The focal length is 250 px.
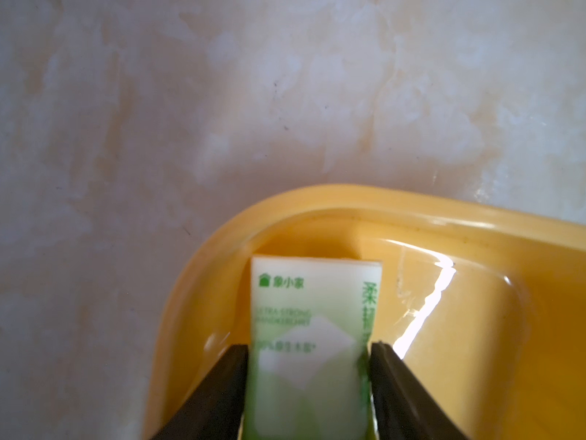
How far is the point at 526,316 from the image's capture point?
0.113m

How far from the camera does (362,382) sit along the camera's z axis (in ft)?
0.264

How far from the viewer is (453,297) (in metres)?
0.117

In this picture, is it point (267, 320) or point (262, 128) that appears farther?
point (262, 128)

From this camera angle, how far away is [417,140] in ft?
0.378

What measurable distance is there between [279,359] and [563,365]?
0.417ft

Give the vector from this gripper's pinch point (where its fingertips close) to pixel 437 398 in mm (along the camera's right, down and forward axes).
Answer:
(67, 34, 24)

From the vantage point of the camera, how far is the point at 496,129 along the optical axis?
11.2cm

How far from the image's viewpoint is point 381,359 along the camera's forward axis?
0.267ft

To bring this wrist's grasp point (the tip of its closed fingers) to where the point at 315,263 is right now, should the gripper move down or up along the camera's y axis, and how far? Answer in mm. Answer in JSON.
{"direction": "up", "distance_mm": 36}

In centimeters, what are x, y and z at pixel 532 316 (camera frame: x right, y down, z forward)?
(11.5, 4.3, 11.2)

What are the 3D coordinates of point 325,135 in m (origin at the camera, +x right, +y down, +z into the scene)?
(0.016, -0.039, 0.119)

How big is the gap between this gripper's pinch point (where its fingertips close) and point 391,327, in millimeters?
50

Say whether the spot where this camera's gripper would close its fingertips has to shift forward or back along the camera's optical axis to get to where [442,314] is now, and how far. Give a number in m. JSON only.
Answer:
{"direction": "forward", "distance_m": 0.022}

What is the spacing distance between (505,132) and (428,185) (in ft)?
0.140

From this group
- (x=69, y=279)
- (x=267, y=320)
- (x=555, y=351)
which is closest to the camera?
(x=267, y=320)

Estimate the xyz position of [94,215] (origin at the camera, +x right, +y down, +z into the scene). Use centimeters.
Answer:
(-10.4, -0.3, 13.6)

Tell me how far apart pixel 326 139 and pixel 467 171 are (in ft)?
0.228

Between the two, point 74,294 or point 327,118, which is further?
point 74,294

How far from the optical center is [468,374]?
118 millimetres

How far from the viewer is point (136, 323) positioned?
138mm

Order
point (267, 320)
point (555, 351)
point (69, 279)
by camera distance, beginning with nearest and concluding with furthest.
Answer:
point (267, 320), point (555, 351), point (69, 279)

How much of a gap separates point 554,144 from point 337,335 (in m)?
0.133

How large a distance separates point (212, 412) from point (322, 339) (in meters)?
0.035

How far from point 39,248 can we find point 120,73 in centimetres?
9.7

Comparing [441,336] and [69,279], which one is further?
[69,279]

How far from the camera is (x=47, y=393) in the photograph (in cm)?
14.7
